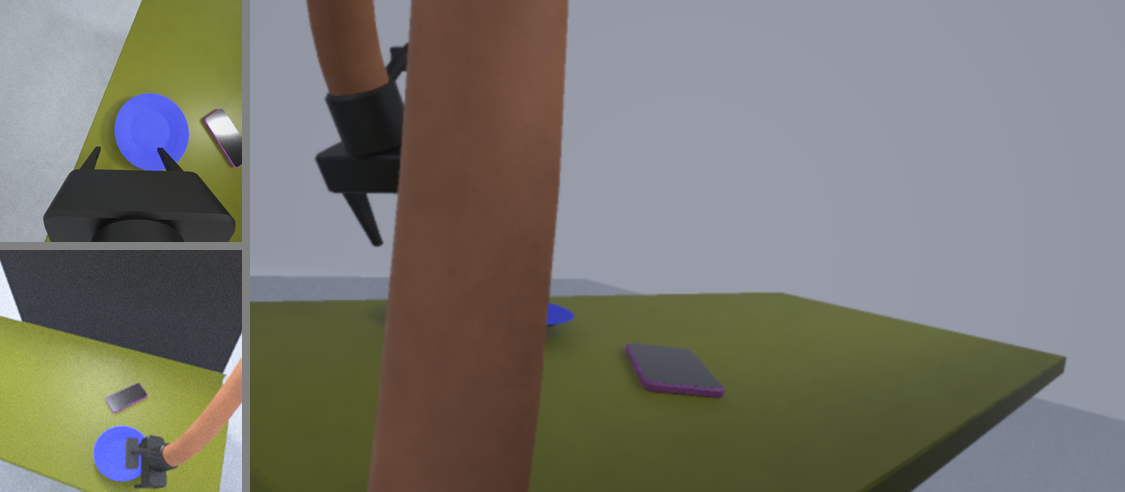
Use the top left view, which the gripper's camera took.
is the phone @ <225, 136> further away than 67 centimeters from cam no
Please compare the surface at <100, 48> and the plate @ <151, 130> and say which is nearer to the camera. the plate @ <151, 130>
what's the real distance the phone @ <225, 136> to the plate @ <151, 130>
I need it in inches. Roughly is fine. 8 inches
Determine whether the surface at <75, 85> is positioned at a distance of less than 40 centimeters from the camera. no
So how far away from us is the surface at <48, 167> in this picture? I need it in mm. 863 millimeters
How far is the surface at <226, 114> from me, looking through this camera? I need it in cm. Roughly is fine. 28 centimeters
